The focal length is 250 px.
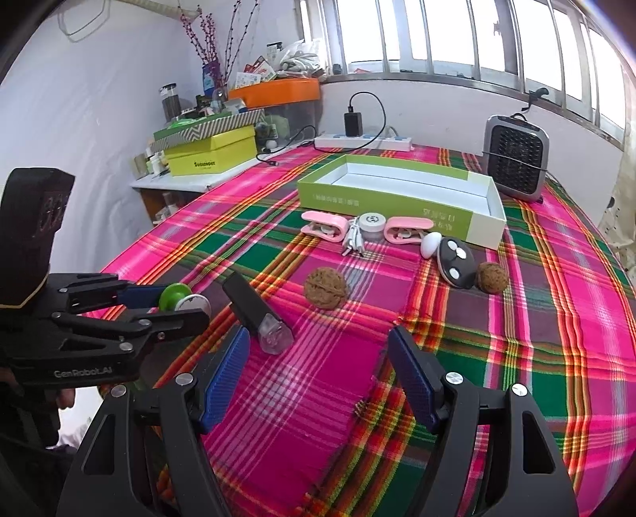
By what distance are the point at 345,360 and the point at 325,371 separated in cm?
1.4

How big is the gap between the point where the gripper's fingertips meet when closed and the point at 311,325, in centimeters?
3.5

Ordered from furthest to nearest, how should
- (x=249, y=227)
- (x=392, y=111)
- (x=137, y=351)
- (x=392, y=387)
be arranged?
(x=392, y=111)
(x=249, y=227)
(x=392, y=387)
(x=137, y=351)

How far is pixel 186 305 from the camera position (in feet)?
0.500

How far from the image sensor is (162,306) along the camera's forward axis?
15.8 cm

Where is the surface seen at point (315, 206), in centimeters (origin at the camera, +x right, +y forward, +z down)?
(-0.2, 29.0, -7.3)

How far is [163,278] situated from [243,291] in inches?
5.30

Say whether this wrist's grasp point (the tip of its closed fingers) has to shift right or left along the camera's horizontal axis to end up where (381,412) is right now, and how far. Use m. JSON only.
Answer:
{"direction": "right", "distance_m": 0.033}

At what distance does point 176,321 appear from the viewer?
131 mm

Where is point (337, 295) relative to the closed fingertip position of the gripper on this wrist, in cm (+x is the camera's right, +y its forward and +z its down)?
(1.3, 3.3, -1.8)

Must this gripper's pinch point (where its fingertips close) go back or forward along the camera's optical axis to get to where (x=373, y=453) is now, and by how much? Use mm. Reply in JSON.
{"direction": "back", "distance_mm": 36}

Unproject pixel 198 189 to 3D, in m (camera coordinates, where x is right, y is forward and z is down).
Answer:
(-0.270, 0.493, -0.177)

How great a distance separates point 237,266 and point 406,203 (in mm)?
176

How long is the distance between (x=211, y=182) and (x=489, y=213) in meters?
0.521

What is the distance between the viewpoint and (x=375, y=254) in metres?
0.217

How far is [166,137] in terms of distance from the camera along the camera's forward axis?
0.497 m

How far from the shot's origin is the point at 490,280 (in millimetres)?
151

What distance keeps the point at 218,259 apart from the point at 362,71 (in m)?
0.815

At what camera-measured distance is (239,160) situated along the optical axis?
0.564m

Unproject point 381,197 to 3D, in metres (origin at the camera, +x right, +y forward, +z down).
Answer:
(0.067, 0.236, -0.071)

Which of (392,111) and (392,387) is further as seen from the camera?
(392,111)

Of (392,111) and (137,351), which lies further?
(392,111)

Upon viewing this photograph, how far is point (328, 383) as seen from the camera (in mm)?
130

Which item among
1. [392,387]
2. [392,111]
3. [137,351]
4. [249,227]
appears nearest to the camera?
[137,351]

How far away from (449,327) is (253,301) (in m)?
0.132

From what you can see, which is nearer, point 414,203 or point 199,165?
point 414,203

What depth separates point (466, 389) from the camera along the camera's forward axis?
0.204 ft
